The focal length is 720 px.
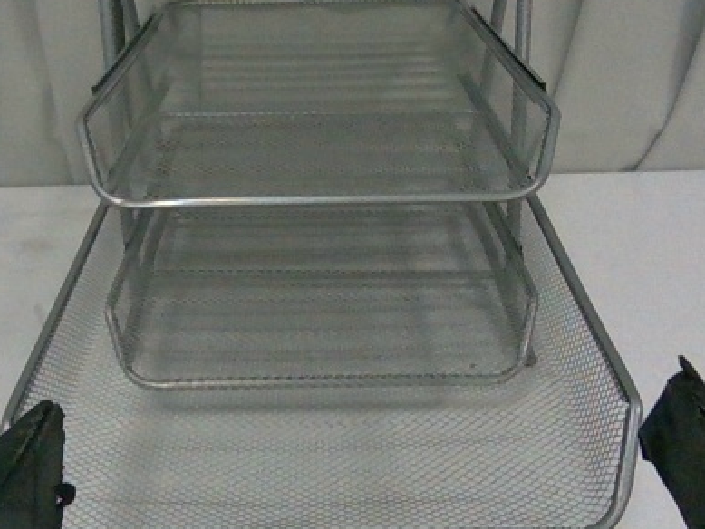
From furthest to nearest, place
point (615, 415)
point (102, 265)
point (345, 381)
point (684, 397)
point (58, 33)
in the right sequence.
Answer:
point (58, 33)
point (345, 381)
point (102, 265)
point (615, 415)
point (684, 397)

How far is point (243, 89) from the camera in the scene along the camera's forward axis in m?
0.66

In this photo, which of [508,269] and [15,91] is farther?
[15,91]

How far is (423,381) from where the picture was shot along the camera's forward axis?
48.9 cm

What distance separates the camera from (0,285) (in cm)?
56.5

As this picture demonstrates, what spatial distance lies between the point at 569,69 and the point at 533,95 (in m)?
0.30

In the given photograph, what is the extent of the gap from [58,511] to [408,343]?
1.431ft

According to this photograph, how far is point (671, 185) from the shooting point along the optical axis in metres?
0.75

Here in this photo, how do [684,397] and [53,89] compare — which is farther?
[53,89]

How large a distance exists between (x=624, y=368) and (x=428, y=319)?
253mm

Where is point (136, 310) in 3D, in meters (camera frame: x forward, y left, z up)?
(0.509, 0.156, -0.033)

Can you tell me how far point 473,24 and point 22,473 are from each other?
557 mm

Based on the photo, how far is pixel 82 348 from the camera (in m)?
0.36

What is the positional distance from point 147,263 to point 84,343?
186 mm

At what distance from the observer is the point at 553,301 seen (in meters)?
0.36

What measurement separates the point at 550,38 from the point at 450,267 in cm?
23.5

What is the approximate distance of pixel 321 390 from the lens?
0.48 meters

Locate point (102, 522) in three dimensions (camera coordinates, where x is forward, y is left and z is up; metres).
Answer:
(0.281, 0.100, -0.103)

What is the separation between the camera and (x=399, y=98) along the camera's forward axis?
2.238 feet

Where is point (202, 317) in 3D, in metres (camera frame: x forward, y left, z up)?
(0.534, 0.113, -0.040)

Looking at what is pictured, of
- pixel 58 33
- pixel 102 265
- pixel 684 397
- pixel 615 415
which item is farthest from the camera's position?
pixel 58 33

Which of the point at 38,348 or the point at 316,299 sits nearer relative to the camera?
the point at 38,348

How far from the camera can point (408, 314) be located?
1.804 ft
